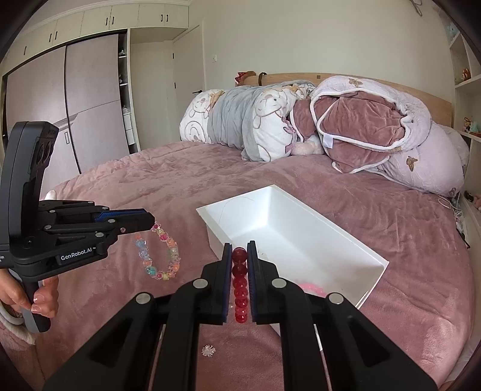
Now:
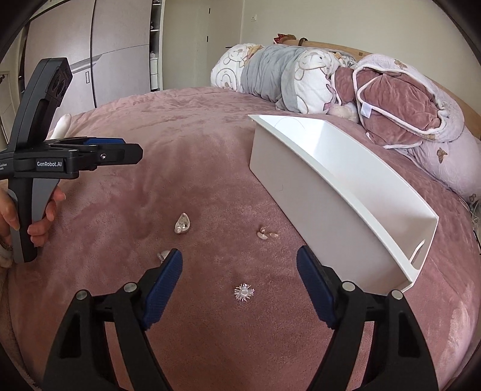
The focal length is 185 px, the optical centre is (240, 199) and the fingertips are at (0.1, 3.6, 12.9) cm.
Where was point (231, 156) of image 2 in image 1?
[193, 239]
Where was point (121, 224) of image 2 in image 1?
[120, 308]
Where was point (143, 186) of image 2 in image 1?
[129, 276]
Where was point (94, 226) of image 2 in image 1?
[100, 311]
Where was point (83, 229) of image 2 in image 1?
[92, 313]
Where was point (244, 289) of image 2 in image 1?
[208, 349]
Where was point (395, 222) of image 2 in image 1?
[345, 272]
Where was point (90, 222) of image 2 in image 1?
[96, 308]
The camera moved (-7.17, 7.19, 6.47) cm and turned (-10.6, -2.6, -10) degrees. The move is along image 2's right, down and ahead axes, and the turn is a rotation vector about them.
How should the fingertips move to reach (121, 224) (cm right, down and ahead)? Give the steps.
In image 1: (120, 308)
Lens distortion: too large to triangulate
Depth ~ 19.9 cm
Right of the camera ~ -15.1 cm
Down from the camera ~ 3.1 cm
From the fingertips = (right, down, depth) - fingertips = (-15.1, 3.1, 19.9) - (0.1, 3.6, 12.9) = (-15.2, -0.5, 7.0) cm
If I closed now, would that point be between the fingertips? no
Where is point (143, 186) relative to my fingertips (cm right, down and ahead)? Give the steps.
In image 1: (129, 276)
Lens distortion: too large to triangulate
Depth ~ 23.6 cm
Right of the camera ~ -13.7 cm
Down from the camera ~ -2.0 cm
From the fingertips = (right, down, depth) - fingertips = (-13.7, -2.0, 23.6) - (0.1, 3.6, 12.9) = (-13.8, -5.6, 10.7) cm
If I closed now, would that point be between the fingertips? no
